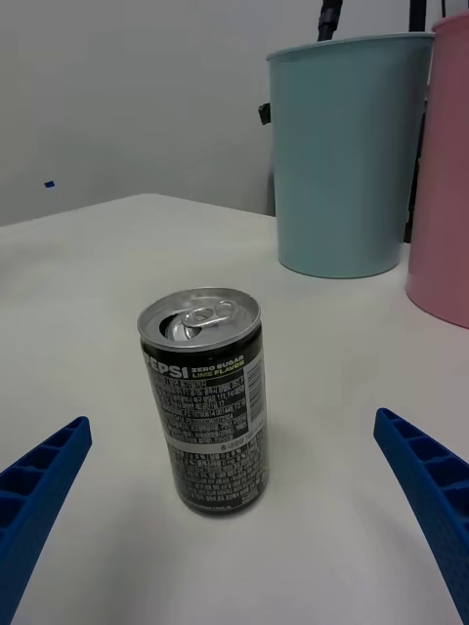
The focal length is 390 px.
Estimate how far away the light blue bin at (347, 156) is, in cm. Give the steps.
Actual size ≈ 22.0 cm
Edge pixels: (320, 277), (351, 39)
Size in the image = √((351 - 320)² + (277 - 39)²) = 240 px
Distance from the camera = focal length · actual size / size in the image = 390 · 22.0 / 240 = 35.8 cm
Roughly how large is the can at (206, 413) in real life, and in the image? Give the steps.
Actual size ≈ 11.1 cm
Edge pixels: (196, 289), (215, 515)
Size in the image = √((215 - 196)² + (515 - 289)²) = 227 px
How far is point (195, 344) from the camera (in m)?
0.14
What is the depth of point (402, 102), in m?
0.34
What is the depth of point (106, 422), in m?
0.26
